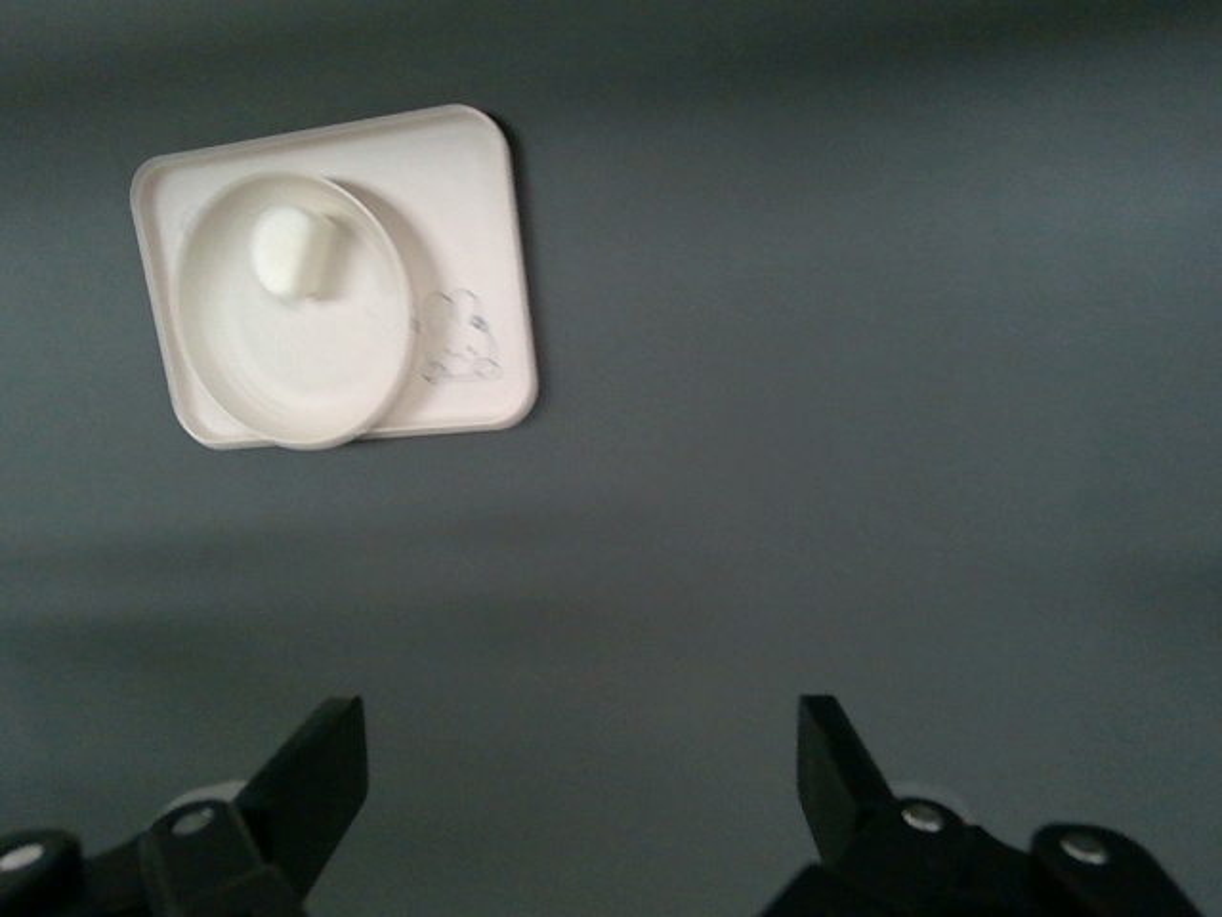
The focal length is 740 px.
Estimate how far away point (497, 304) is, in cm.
52.1
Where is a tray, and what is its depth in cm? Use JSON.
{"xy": [474, 213], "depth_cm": 51.1}
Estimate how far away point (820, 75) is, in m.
0.455
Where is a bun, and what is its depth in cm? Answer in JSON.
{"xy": [296, 251], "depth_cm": 53.4}
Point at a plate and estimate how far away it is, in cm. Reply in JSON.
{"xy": [289, 373], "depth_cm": 56.9}
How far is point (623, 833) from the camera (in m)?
0.593
